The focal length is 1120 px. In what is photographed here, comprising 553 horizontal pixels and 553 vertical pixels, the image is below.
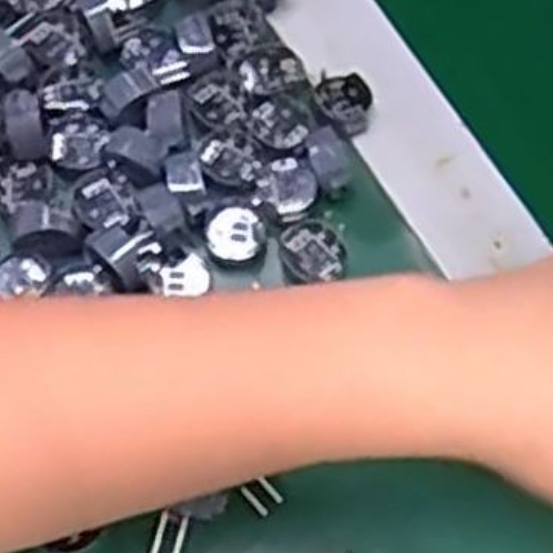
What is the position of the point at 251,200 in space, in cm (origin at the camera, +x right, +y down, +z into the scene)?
(-1.0, -3.2, 47.3)

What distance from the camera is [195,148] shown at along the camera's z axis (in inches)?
18.83

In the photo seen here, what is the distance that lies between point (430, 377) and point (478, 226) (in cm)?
17.4

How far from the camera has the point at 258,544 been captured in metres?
0.422

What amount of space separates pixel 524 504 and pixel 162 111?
8.69 inches

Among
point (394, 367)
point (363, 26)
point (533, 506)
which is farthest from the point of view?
point (363, 26)

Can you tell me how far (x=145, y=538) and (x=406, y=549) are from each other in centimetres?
9.9

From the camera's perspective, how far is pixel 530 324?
0.336 m

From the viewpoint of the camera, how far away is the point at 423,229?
0.487 meters

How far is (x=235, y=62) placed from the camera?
1.633 ft

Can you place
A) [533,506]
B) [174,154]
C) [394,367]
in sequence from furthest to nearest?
[174,154], [533,506], [394,367]

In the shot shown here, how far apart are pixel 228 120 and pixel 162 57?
1.65 inches

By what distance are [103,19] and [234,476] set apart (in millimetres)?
244

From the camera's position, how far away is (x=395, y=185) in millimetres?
492

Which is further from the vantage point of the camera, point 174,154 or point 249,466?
point 174,154

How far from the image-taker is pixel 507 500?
0.425m

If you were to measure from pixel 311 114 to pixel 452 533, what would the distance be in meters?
0.189

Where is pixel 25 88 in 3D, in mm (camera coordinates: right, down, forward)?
(-105, -79, 479)

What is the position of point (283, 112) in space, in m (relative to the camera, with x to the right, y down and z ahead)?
(0.003, -0.071, 0.492)

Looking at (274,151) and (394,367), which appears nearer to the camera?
(394,367)

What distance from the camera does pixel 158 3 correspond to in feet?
1.681

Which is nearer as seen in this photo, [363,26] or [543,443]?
[543,443]

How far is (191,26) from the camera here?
1.595ft
